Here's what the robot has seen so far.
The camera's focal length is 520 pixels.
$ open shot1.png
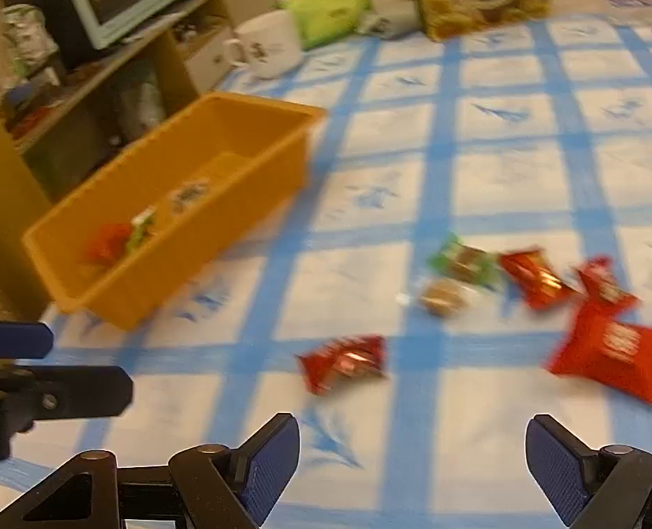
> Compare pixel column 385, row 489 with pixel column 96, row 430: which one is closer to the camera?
Pixel column 385, row 489.
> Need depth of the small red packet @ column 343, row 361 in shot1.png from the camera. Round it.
Approx. 30 cm.
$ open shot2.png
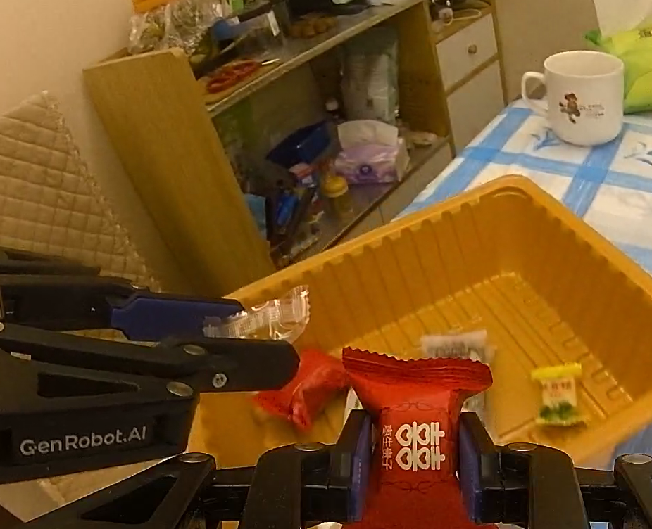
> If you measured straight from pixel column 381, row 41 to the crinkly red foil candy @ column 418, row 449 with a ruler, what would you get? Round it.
Approx. 113 cm.
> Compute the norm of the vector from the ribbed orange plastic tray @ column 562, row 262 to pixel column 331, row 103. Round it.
Approx. 108 cm.
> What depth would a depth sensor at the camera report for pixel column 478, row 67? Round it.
Approx. 123 cm.
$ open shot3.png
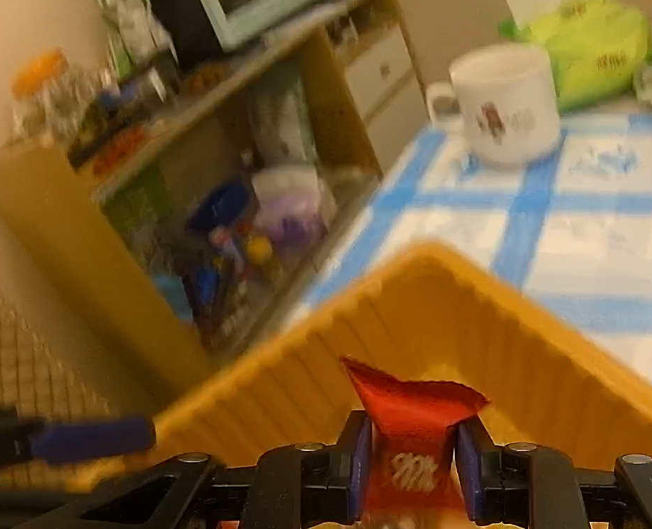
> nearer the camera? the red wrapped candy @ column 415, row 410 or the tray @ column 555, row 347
The red wrapped candy.
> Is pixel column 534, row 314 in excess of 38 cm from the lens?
Nope.
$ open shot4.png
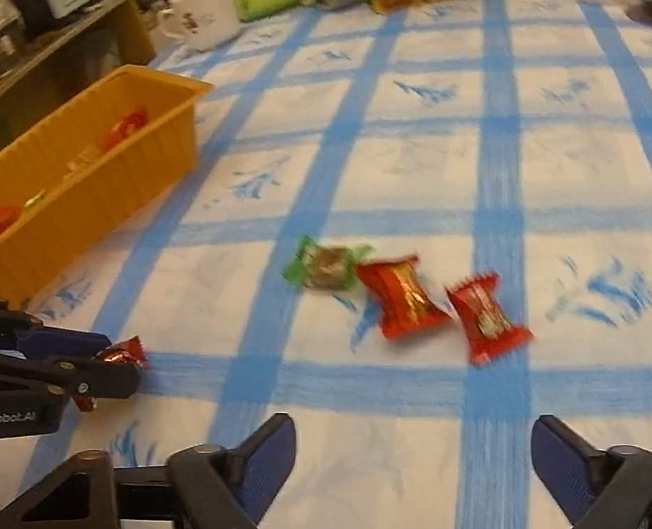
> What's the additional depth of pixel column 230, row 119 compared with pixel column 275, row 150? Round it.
Approx. 7 cm.
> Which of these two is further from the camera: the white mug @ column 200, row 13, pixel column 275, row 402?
The white mug @ column 200, row 13.
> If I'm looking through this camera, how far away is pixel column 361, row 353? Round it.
Approx. 25 cm.
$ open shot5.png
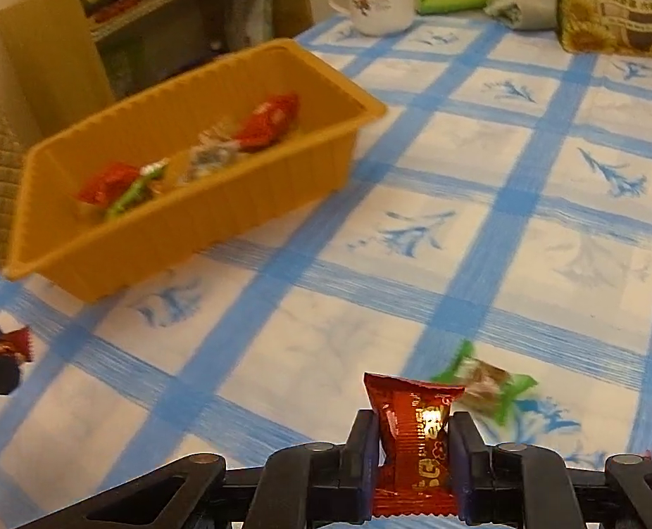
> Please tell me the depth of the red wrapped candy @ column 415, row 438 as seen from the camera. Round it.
Approx. 13 cm.
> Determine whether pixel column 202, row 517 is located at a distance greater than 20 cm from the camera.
Nope.
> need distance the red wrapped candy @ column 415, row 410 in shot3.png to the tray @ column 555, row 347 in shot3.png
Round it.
Approx. 10 cm.
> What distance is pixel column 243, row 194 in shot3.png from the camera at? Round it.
Approx. 108 cm.
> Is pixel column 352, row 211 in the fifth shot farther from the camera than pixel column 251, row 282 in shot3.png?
Nope.
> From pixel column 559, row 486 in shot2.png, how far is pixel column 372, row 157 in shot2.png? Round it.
Approx. 104 cm.
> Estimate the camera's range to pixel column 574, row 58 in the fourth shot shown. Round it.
Approx. 42 cm.
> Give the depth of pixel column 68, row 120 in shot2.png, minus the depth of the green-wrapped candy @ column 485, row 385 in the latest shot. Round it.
70 cm.
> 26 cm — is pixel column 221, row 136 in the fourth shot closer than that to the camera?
Nope.
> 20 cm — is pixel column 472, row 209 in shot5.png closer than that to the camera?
Nope.
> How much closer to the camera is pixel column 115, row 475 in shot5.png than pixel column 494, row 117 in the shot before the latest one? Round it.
12 cm.
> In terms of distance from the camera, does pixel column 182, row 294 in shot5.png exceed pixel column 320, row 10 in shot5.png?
Nope.
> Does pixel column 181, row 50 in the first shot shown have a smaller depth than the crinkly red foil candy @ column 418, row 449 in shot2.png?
Nope.
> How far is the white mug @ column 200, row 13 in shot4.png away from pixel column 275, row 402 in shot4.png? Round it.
Approx. 57 cm.
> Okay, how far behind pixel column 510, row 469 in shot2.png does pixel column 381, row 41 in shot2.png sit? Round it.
Approx. 102 cm.
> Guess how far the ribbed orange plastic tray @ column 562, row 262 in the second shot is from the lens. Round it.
Approx. 32 cm.
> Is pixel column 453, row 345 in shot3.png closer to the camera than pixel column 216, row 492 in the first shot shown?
Nope.
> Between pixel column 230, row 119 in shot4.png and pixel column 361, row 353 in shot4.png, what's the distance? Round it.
Approx. 31 cm.
